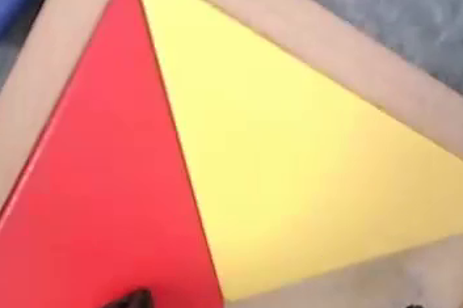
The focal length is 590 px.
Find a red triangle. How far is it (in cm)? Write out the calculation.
Location: (85, 256)
Endpoints: (16, 188), (219, 292)
Span in pixels = √((219 - 16)² + (292 - 188)²) = 228 px
Physical span ≈ 5.0 cm
Depth = focal length · physical span / span in pixels = 590 · 5.0 / 228 = 12.9 cm
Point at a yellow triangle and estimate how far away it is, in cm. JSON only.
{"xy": [307, 176], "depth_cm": 12.8}
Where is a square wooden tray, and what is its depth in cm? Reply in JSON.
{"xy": [21, 123], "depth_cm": 12.1}
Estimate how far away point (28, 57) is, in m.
0.117
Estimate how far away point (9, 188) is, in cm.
12.4
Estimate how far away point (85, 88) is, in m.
0.121
